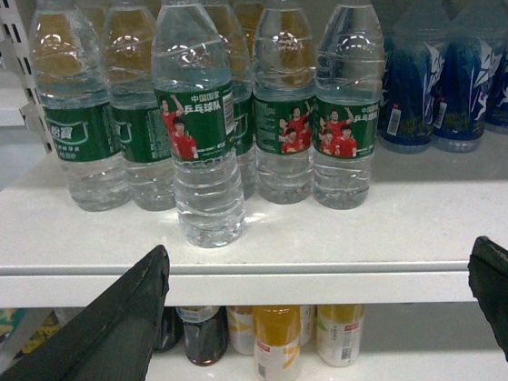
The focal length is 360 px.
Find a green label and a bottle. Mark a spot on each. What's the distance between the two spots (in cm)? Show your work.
Green label: at (83, 132), depth ≈ 34.0 cm
Bottle: at (64, 52), depth ≈ 31.3 cm
Difference in the image plane ≈ 6.7 cm
Depth difference = 34.0 - 31.3 = 2.7 cm
Straight-line distance = sqrt(difference in the image plane^2 + depth difference^2) = sqrt(6.7^2 + 2.7^2) = 7.2 cm
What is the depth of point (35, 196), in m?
0.414
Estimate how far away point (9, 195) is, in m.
0.416
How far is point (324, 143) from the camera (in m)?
0.354
